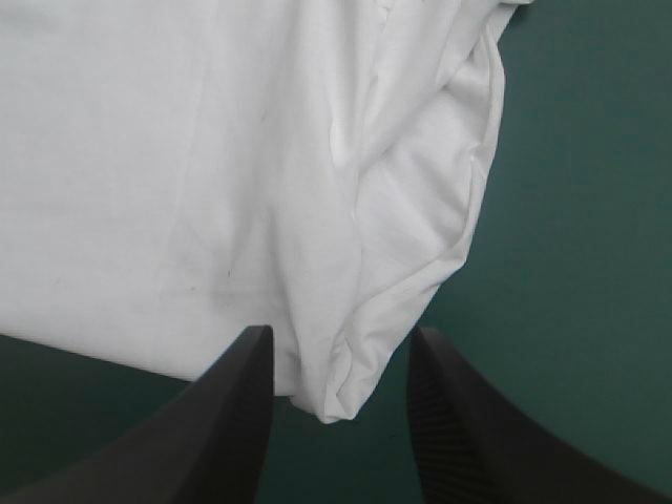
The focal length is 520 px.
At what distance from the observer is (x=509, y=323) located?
0.260m

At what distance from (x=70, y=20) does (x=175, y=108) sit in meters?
0.079

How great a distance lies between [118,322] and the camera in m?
0.270

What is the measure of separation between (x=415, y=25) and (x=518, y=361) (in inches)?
6.88

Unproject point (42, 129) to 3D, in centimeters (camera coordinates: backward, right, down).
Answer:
(-28.6, -15.9, -5.4)

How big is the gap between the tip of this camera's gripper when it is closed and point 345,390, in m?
0.131

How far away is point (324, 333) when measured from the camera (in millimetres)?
231

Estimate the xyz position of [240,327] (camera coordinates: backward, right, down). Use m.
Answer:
(-0.262, -0.047, 0.050)

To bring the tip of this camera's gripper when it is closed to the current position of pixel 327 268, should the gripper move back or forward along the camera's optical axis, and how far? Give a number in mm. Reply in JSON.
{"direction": "forward", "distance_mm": 111}

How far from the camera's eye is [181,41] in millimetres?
283

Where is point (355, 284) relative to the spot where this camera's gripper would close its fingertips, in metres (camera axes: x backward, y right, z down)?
(-0.115, 0.008, -0.006)

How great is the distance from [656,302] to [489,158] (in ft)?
0.345

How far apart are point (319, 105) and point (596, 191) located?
0.143 metres

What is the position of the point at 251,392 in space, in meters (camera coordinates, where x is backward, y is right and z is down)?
(-0.097, -0.015, 0.031)

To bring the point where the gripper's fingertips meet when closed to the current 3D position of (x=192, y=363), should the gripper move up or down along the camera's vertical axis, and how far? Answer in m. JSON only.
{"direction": "down", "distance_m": 0.037}

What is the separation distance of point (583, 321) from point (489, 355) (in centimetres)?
4.8

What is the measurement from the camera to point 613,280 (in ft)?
0.836

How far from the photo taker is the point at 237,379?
0.301ft

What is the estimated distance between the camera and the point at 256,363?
0.329 ft

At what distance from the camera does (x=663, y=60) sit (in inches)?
10.16

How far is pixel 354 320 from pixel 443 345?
0.150 m

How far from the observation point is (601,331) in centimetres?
25.4
